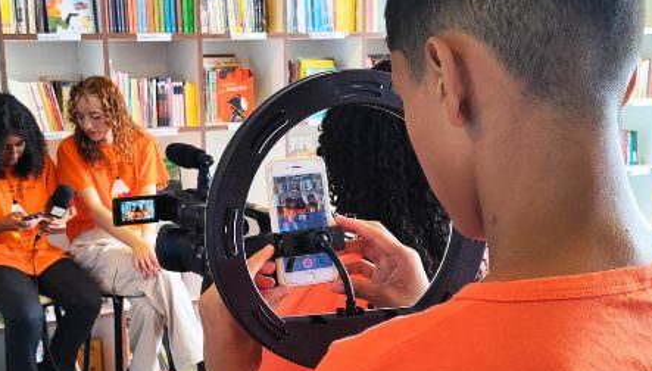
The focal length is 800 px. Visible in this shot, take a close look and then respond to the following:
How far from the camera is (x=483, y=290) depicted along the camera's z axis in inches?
20.4

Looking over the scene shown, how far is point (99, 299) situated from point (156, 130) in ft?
2.78

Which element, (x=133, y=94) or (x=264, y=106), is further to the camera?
(x=133, y=94)

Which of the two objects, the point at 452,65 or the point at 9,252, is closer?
the point at 452,65

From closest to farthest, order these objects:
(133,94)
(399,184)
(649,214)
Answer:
(399,184) → (133,94) → (649,214)

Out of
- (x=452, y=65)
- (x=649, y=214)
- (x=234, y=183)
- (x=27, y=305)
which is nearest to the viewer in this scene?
(x=452, y=65)

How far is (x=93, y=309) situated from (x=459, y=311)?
2516 millimetres

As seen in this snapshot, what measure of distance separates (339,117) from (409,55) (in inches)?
12.3

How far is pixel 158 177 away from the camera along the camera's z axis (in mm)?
3170

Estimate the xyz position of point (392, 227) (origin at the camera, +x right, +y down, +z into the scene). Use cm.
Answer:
(7, 5, 91)

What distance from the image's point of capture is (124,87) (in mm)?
3338

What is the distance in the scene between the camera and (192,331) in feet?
9.98

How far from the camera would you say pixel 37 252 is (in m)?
2.92

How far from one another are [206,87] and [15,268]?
1.24m

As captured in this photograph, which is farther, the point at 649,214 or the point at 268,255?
the point at 649,214

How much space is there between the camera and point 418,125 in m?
0.57

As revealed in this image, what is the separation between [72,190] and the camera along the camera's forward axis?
9.27 ft

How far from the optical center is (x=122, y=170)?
3102 mm

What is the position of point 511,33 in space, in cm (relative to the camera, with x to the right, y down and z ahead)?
(11, -9, 53)

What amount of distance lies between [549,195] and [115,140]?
8.90 ft

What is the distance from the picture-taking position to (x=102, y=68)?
10.7 ft

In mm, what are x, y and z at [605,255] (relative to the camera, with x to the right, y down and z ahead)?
(177, 46, 541)

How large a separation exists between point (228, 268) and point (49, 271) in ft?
8.00
